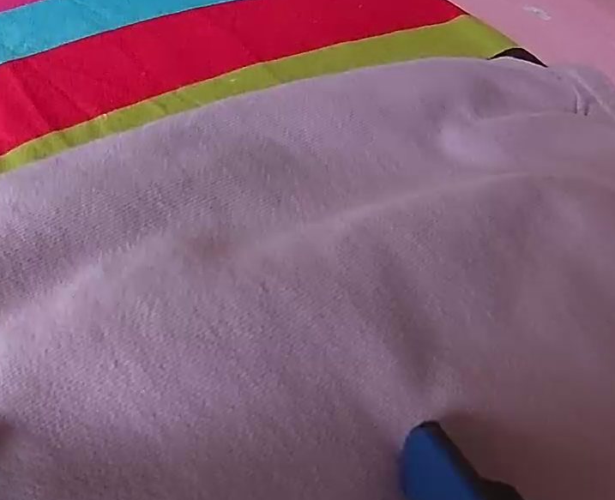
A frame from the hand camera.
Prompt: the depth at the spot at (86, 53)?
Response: 218 millimeters

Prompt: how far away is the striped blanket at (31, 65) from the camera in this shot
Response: 206 millimeters

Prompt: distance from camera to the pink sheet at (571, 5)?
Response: 779 millimeters

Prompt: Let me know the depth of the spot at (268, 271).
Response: 136 millimeters

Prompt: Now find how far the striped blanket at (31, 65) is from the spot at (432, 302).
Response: 194 millimeters

